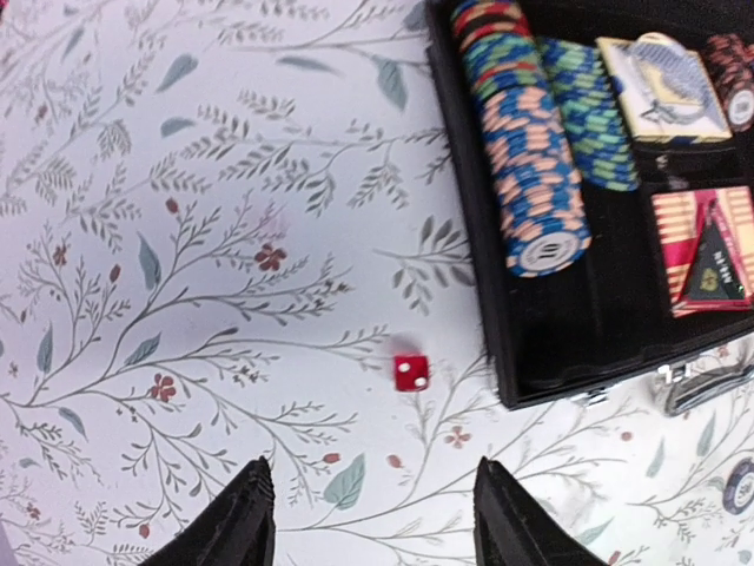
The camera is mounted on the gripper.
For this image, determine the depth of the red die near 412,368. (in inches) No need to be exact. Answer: About 7 inches.
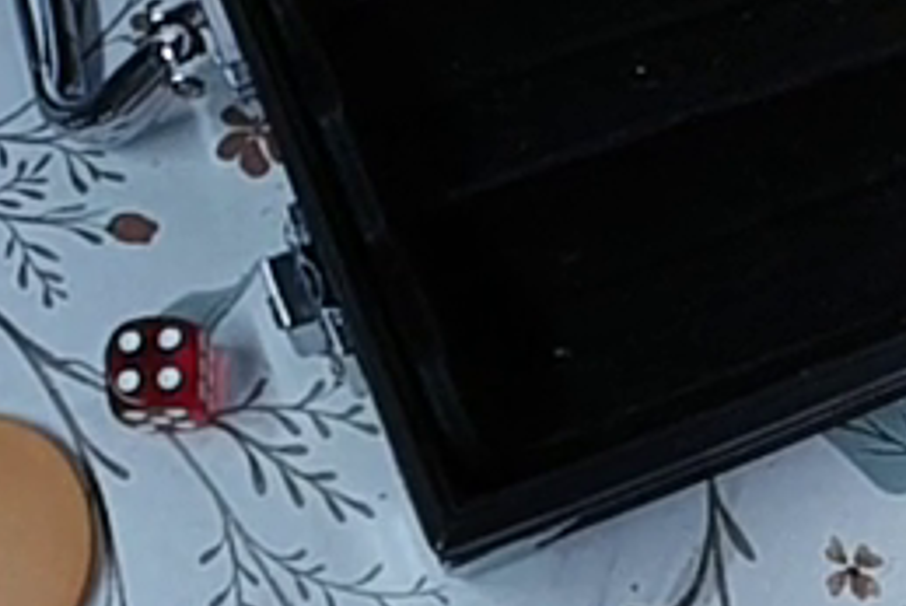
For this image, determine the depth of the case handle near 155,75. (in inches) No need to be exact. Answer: About 8 inches.
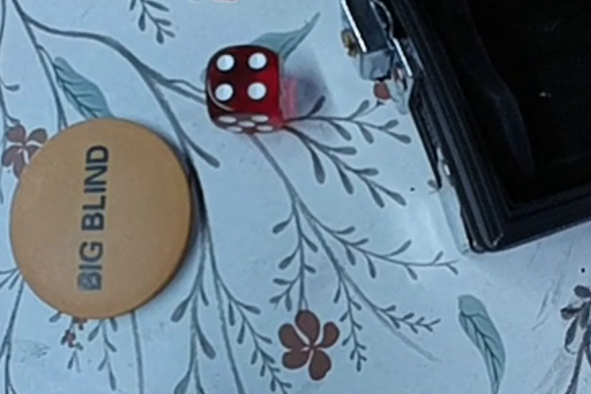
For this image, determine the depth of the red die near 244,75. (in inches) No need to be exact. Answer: About 4 inches.
